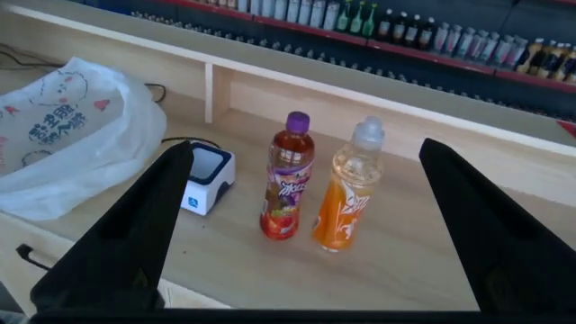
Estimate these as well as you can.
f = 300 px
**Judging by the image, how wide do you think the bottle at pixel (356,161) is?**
about 50 mm

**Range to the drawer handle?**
about 441 mm

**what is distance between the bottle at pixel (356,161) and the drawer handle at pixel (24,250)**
about 504 mm

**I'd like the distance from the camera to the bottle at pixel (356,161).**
about 325 mm

